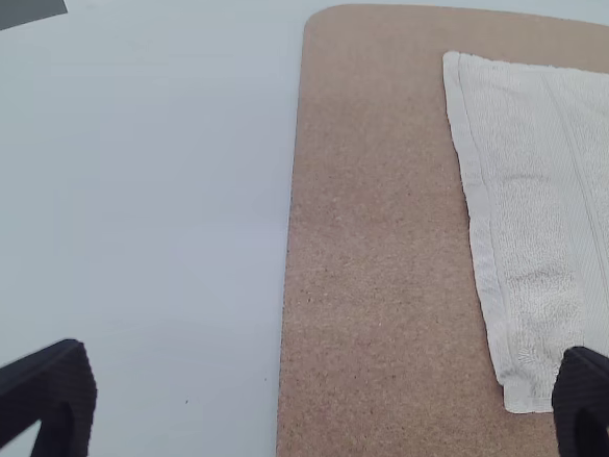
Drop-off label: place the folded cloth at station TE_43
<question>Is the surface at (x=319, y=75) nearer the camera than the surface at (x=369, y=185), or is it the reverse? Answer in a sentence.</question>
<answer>Between the surface at (x=319, y=75) and the surface at (x=369, y=185), the one that comes first in depth is the surface at (x=369, y=185).</answer>
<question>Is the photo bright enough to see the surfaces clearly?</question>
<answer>Yes, the photo is evenly lit and the surfaces are easy to see.</answer>
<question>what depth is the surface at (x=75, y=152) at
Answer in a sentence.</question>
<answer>Relative to the camera, the surface at (x=75, y=152) sits at a depth of 39.8 centimetres.</answer>
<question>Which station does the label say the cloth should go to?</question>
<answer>TE_43</answer>
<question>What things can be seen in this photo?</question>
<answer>A white cloth, a brown board or mat, a pale tabletop and dark gripper fingers</answer>
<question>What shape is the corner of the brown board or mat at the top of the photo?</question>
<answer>Rounded</answer>
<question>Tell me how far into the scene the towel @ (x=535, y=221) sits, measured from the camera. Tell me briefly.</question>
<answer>The towel @ (x=535, y=221) is at a depth of 33.4 centimetres.</answer>
